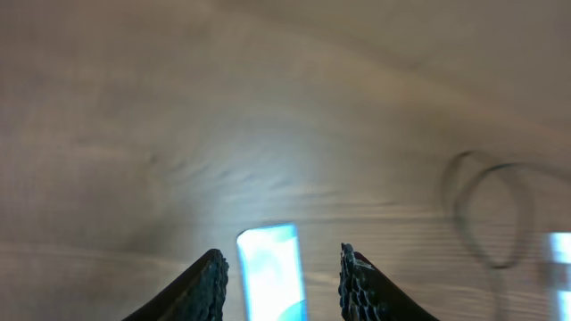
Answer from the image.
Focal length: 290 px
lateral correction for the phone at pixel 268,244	Left.
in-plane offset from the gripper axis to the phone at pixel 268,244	2.3 centimetres left, 19.4 centimetres down.
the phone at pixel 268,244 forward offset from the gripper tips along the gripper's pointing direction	22.3 centimetres.
